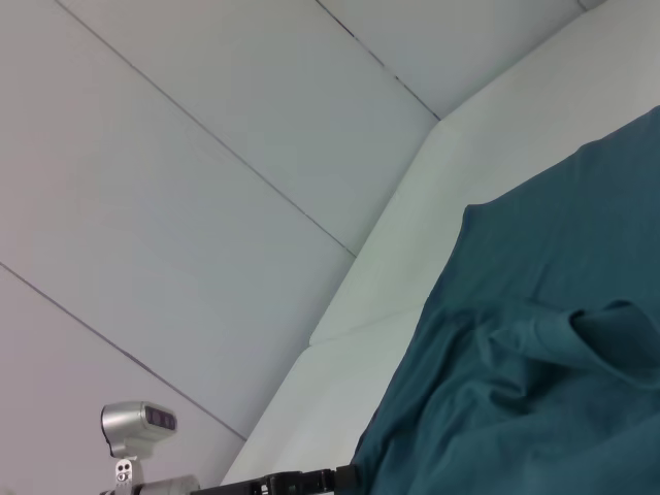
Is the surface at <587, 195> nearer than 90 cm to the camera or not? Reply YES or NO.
YES
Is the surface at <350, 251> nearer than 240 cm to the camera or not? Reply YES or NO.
YES
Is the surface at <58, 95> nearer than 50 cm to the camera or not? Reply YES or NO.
NO
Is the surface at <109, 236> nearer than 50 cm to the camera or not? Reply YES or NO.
NO
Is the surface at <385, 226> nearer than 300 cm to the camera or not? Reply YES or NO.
YES
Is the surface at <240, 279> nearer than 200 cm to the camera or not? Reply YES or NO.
YES
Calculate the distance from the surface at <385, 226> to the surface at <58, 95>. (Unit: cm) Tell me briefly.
The distance from the surface at <385, 226> to the surface at <58, 95> is 57.8 cm.
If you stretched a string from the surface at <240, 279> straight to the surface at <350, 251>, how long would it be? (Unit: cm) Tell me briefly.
From the surface at <240, 279> to the surface at <350, 251> it is 22.2 cm.
